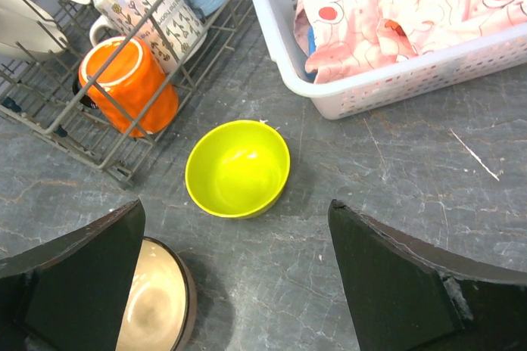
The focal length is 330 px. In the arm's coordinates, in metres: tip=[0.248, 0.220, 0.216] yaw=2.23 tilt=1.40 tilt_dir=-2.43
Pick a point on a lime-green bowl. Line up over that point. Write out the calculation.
Lime-green bowl: at (237, 171)
Going straight down, the gripper lands at: (295, 285)
Gap right in the image ≈ -0.056 m
Gap up in the image ≈ 0.130 m
Image right, in the arm's axes = (cos(yaw), sin(yaw)) = (cos(2.23), sin(2.23)) = (-0.612, 0.790)
Image up, in the arm's axes = (-sin(yaw), cos(yaw)) = (-0.790, -0.612)
Move = gap right × image right + gap up × image up = -0.056 × (-0.612, 0.790) + 0.130 × (-0.790, -0.612) = (-0.068, -0.124) m
Goal = tip + move = (0.248, 0.220) + (-0.068, -0.124) = (0.180, 0.096) m
Length of the move = √((-0.068)² + (-0.124)²) = 0.141 m
Lined up to begin with (within 0.02 m)? 0.141 ≥ 0.02, so no
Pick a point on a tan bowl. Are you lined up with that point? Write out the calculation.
Tan bowl: at (159, 317)
Going straight down, the gripper lands at: (295, 285)
Gap right in the image ≈ -0.140 m
Gap up in the image ≈ -0.027 m
Image right, in the arm's axes = (cos(yaw), sin(yaw)) = (cos(2.23), sin(2.23)) = (-0.612, 0.790)
Image up, in the arm's axes = (-sin(yaw), cos(yaw)) = (-0.790, -0.612)
Move = gap right × image right + gap up × image up = -0.140 × (-0.612, 0.790) + (-0.027) × (-0.790, -0.612) = (0.107, -0.094) m
Goal = tip + move = (0.248, 0.220) + (0.107, -0.094) = (0.355, 0.126) m
Length of the move = √(0.107² + (-0.094)²) = 0.142 m
Lined up (within 0.02 m)? 0.142 ≥ 0.02, so no
